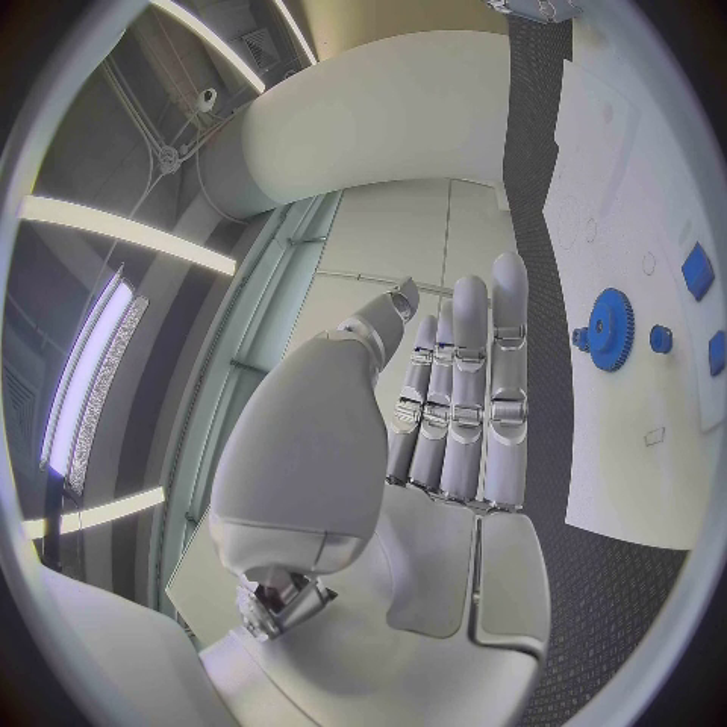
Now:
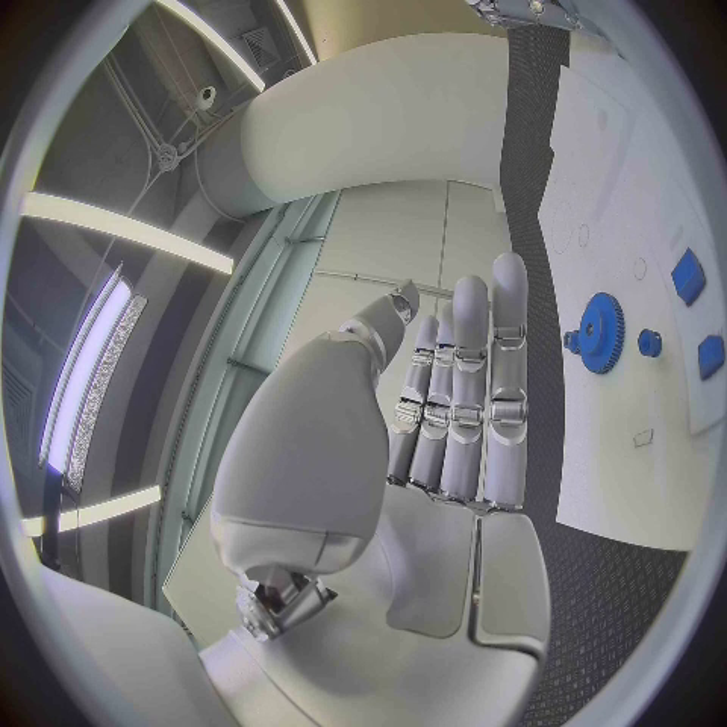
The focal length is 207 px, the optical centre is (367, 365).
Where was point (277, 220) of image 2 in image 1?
[279, 221]
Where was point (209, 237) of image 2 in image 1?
[211, 238]
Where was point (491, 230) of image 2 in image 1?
[494, 228]
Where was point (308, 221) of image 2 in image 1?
[310, 222]
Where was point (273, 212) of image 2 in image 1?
[275, 213]
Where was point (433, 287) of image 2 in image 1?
[435, 285]
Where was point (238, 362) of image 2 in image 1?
[241, 363]
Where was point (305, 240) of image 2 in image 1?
[307, 240]
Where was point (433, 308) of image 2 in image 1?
[436, 306]
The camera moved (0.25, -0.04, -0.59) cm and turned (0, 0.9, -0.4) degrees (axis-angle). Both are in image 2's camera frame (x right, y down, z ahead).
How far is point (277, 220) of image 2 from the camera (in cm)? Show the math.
Match in image 1: (279, 221)
Lens distortion: too large to triangulate
Depth by eye ~ 185.9 cm
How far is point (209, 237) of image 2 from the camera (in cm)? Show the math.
Match in image 1: (211, 238)
Lens distortion: too large to triangulate
Depth by eye ~ 134.3 cm
